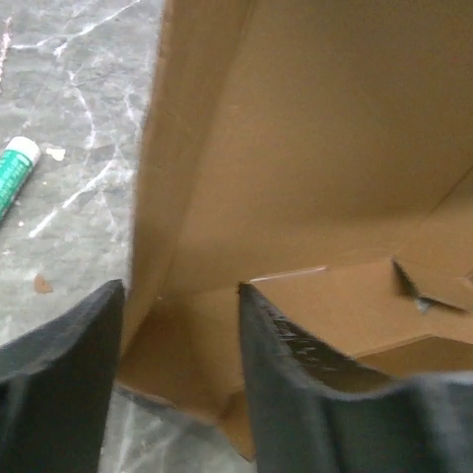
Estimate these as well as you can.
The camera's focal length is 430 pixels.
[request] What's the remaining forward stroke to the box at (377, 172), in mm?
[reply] 78 millimetres
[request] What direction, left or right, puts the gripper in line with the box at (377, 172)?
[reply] right
